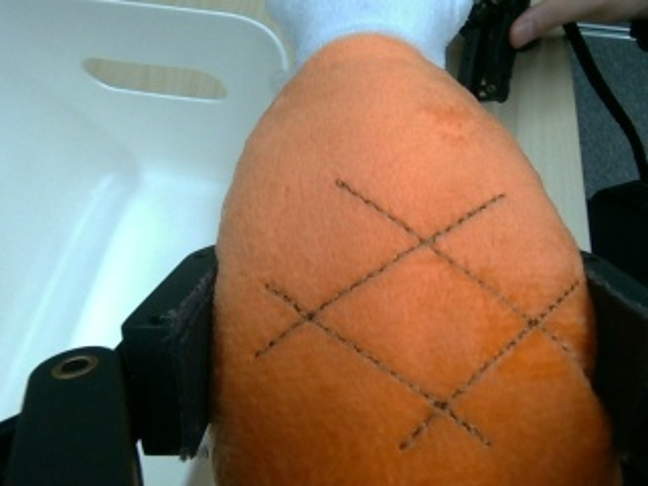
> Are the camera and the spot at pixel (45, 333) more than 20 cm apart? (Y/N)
Y.
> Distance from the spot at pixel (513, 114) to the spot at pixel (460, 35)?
About 8.2 cm.
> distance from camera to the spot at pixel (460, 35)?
About 31.6 cm.
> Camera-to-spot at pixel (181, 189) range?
About 33.5 cm.
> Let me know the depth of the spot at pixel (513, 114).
About 35.4 cm.
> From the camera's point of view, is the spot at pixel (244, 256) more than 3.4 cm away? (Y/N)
Y.
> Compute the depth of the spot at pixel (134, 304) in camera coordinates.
About 30.5 cm.
